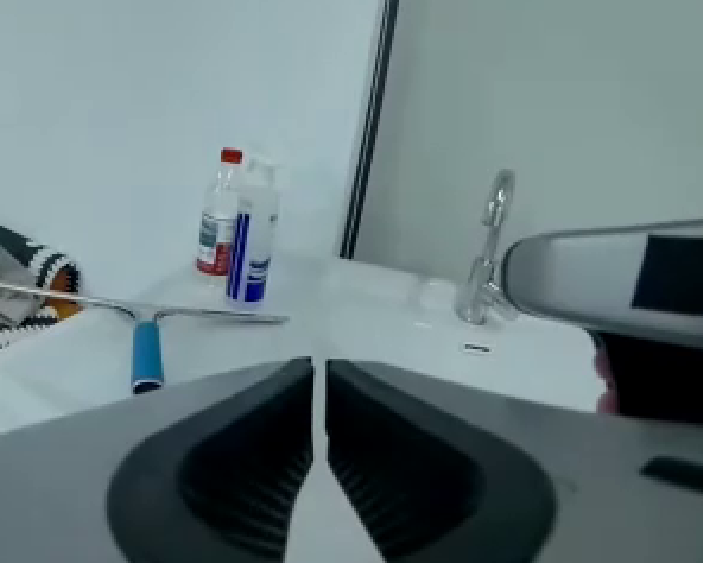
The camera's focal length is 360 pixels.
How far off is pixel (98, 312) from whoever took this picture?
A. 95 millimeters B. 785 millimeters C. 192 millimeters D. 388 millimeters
D
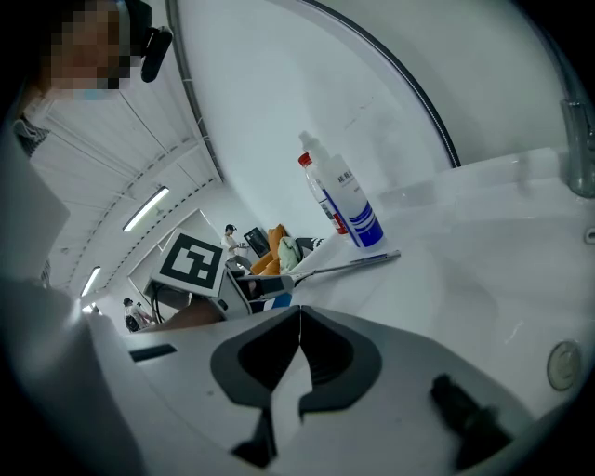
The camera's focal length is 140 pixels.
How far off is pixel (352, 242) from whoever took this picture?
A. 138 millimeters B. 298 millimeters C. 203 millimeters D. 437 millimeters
B
